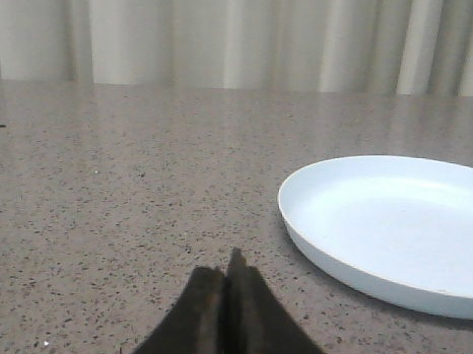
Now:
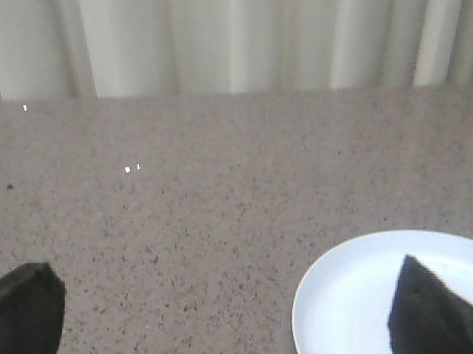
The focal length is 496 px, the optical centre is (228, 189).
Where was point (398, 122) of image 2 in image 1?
[381, 112]
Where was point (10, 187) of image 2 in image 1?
[2, 126]
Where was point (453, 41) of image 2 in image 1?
[432, 55]
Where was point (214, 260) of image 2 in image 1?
[202, 177]
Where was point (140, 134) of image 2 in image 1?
[135, 105]
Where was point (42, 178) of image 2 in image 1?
[35, 123]
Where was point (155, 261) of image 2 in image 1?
[143, 175]
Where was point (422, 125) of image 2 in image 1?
[404, 115]
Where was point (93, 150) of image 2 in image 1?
[88, 111]
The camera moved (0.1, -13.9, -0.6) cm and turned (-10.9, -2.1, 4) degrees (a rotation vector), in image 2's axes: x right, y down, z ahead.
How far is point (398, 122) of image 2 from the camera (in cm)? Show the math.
Same point in image 1: (381, 112)
Lens distortion: small
With the camera's turn undone = (381, 112) rotated by (10.9, 2.1, -4) degrees = (400, -3)
Parallax in y = -3 - 122 = -125 px
Pixels from centre = -3 - 189 = -192 px
Depth = (focal length · move down - pixels from centre · move ahead) / parallax = (496 · (-13.9) - (-192) · (-0.6)) / (-125) = (-6894.4 - 115.2) / (-125) = -7009.6 / (-125) = 56.1 cm
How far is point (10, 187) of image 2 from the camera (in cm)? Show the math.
Same point in image 1: (2, 126)
Lens distortion: small
With the camera's turn undone = (2, 126) rotated by (10.9, 2.1, -4) degrees = (8, 45)
Parallax in y = 45 - 187 = -142 px
Pixels from centre = 45 - 189 = -144 px
Depth = (focal length · move down - pixels from centre · move ahead) / parallax = (496 · (-13.9) - (-144) · (-0.6)) / (-142) = (-6894.4 - 86.4) / (-142) = -6980.8 / (-142) = 49.2 cm
